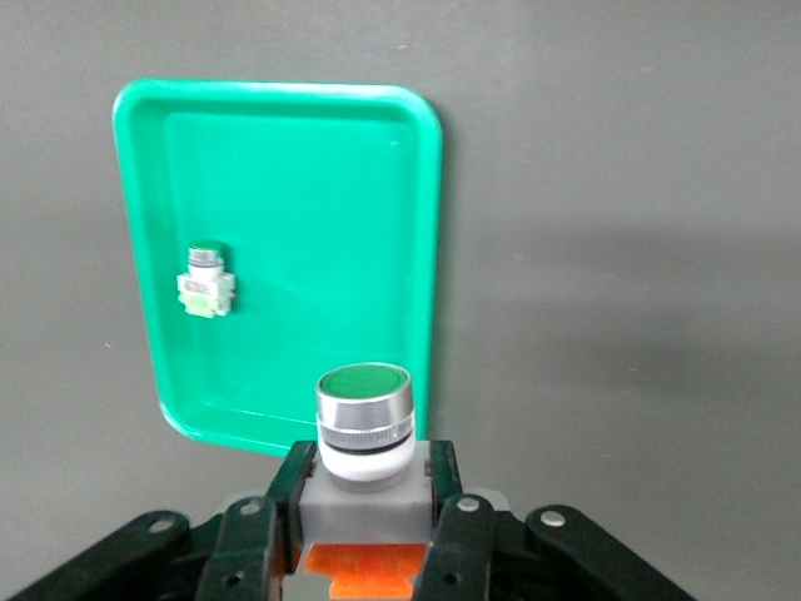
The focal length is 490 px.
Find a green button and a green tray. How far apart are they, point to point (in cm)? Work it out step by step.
Green button: at (366, 381), depth ~ 13.5 cm
Green tray: at (313, 178), depth ~ 39.5 cm
Difference in the image plane ~ 14.0 cm
Depth difference = 39.5 - 13.5 = 26.0 cm
Distance = sqrt(difference in the image plane**2 + depth difference**2) = sqrt(14.0**2 + 26.0**2) = 29.5 cm
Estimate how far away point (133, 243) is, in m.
0.418
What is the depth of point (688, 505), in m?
0.423
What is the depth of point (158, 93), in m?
0.374
